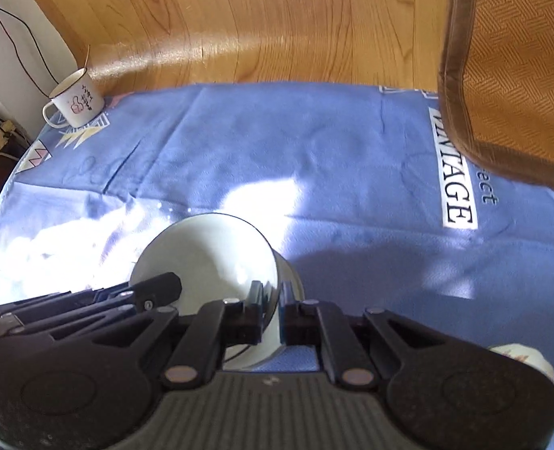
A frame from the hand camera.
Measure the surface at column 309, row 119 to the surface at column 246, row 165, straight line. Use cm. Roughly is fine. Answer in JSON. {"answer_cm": 10}
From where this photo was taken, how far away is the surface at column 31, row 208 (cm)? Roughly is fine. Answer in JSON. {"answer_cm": 35}
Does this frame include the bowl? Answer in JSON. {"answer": true}
